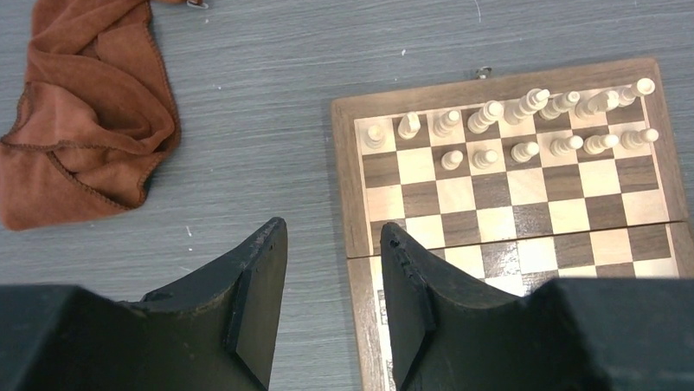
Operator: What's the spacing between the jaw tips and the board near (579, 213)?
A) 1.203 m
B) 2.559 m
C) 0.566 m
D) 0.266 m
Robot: D)
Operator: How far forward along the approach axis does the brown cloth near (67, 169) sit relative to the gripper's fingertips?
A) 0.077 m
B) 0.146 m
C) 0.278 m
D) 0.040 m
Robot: B)
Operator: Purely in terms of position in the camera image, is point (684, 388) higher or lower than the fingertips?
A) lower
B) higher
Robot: A)
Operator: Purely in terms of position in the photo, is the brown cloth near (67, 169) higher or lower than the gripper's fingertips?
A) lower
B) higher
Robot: B)
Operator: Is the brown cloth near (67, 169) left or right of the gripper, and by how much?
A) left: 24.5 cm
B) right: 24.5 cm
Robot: A)
